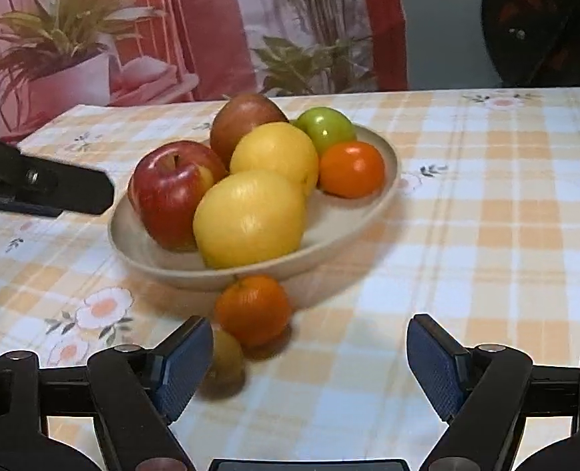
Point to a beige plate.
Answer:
(366, 202)

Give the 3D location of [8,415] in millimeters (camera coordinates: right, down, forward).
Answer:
(-44, 29, 65)

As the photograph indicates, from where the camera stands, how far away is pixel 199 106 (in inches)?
22.71

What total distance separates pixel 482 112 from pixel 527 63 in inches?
40.95

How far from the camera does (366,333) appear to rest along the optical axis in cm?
23.1

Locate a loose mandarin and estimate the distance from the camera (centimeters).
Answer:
(253, 309), 22.7 centimeters

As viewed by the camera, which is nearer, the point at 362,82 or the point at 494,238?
the point at 494,238

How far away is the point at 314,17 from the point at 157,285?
0.78 meters

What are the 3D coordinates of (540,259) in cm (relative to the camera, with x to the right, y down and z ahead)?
(13.2, 1.4, 24.0)

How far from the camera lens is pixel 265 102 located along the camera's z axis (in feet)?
1.15

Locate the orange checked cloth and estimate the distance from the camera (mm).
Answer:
(566,242), 244 mm

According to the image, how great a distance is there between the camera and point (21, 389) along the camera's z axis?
74mm

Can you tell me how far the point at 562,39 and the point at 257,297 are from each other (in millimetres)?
1233

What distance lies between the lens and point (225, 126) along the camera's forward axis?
351 mm

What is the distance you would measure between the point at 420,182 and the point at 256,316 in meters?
0.16

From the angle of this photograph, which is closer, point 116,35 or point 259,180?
point 259,180

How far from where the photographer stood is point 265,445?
19.1 cm

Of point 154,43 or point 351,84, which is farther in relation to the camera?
point 351,84

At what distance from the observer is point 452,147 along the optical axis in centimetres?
36.1

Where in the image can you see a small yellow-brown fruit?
(225, 355)

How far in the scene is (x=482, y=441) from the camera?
0.211 feet
